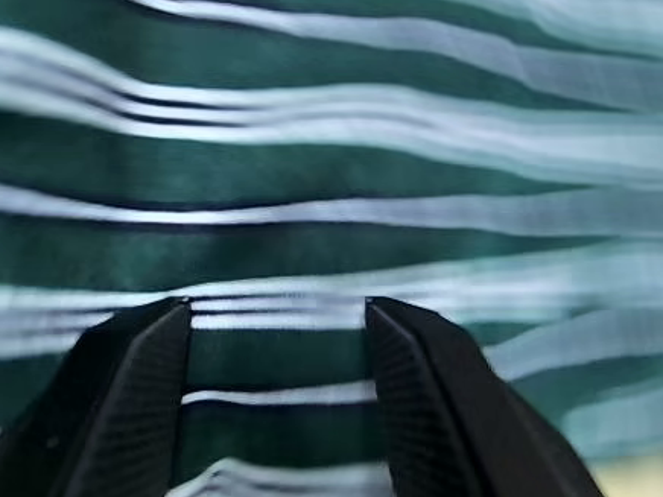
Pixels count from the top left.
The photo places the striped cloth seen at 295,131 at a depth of 11.1 centimeters.
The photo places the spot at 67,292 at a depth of 8.5 centimeters.
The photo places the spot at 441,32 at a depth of 13.2 centimeters.
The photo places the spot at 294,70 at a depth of 11.4 centimeters.
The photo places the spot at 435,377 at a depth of 6.7 centimeters.
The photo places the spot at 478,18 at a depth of 13.8 centimeters.
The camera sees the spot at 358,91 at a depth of 11.9 centimeters.
